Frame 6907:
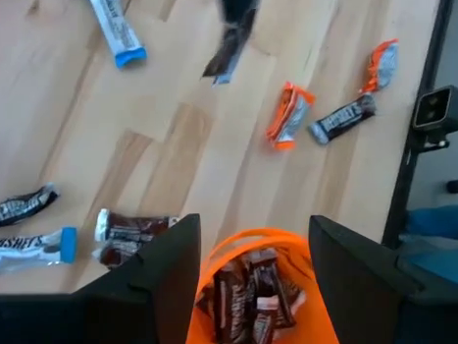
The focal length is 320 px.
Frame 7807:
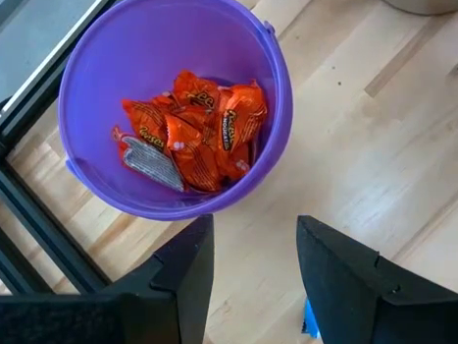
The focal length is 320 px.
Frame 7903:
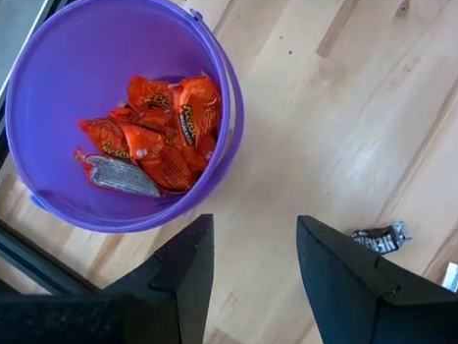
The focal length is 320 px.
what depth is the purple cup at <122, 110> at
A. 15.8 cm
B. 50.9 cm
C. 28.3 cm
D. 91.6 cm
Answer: C.
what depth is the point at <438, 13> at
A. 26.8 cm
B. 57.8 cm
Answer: A.
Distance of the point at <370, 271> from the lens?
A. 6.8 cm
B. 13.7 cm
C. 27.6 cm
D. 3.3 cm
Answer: A.
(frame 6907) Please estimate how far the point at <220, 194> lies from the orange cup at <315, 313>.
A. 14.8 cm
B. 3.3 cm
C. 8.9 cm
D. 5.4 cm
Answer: A.
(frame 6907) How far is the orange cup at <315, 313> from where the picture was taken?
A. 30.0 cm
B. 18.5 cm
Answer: A.
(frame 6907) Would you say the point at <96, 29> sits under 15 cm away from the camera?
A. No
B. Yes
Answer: A.
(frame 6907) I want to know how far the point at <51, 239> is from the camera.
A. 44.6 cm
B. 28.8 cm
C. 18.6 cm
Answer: B.
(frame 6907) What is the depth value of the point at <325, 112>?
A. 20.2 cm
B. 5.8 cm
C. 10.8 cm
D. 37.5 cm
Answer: D.
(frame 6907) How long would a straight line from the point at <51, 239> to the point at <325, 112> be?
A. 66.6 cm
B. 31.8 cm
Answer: B.
